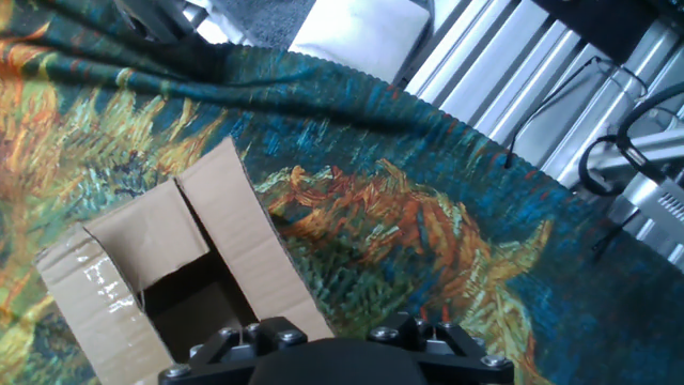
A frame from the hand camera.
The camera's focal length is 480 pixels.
Query: Give me the depth of the spot at pixel (286, 62). A rough figure will do.
Result: 459 mm
Query: In terms of distance to the camera, which is greater: the spot at pixel (637, 195) or the spot at pixel (584, 210)?
Result: the spot at pixel (584, 210)
Query: At what distance from the camera does the spot at pixel (145, 46) appear? A rough figure will do.
Result: 438 mm
Query: For the log: distance between the spot at pixel (145, 46) and the spot at pixel (448, 121)? A rough figure will do.
Result: 286 mm
Query: What is the depth value of the spot at pixel (509, 99)? A rough figure will do.
Result: 489 mm
Query: The spot at pixel (448, 121) — depth? A rough figure will do.
Result: 462 mm
Query: I want to know how far the spot at pixel (316, 216) is from the camera. A rough figure will do.
Result: 473 mm
Query: how far between the spot at pixel (316, 216) and the spot at pixel (637, 195)
A rough figure will do.
Result: 272 mm
